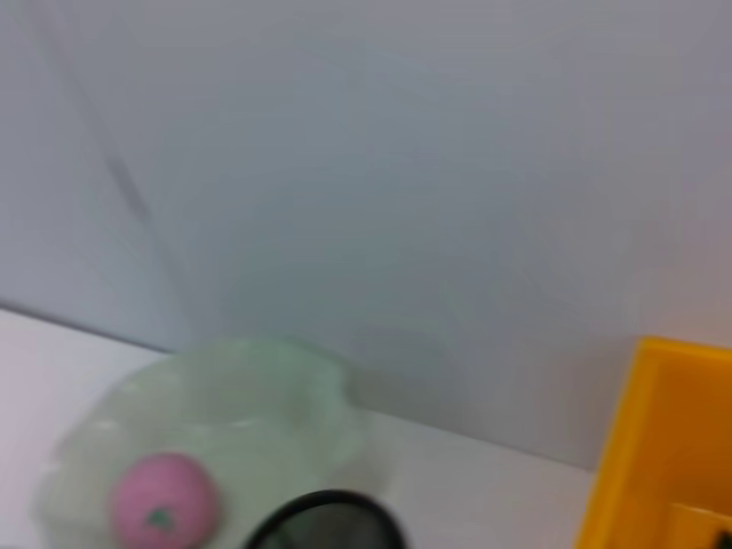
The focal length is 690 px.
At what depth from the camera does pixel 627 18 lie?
26.1cm

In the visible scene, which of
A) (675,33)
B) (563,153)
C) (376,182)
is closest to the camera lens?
(675,33)

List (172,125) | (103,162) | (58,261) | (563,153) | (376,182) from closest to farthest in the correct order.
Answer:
(563,153), (376,182), (172,125), (103,162), (58,261)

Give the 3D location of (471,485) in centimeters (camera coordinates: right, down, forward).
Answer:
(6.4, 13.6, 45.2)

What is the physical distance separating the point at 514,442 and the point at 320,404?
0.134m

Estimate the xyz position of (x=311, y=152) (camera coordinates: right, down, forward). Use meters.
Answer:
(-0.034, -0.068, 0.384)

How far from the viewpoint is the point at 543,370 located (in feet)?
1.333

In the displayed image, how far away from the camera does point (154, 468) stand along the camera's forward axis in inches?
17.52

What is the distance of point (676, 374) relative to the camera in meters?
0.351

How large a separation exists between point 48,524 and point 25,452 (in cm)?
16.5

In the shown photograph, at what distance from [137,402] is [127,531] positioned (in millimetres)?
115

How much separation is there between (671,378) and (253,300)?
0.949 feet

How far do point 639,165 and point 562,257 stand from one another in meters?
0.067

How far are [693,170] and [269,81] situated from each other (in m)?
0.211

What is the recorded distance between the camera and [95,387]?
24.85 inches

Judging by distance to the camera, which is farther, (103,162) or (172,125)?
(103,162)

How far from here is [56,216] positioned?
0.584 metres

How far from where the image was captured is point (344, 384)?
0.523 meters

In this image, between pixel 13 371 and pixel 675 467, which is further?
pixel 13 371

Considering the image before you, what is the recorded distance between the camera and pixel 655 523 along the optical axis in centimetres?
37.9

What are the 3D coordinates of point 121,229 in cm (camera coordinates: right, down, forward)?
(-19.6, -3.6, 54.2)

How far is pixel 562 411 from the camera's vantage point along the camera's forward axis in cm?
42.1

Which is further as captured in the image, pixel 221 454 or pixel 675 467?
pixel 221 454
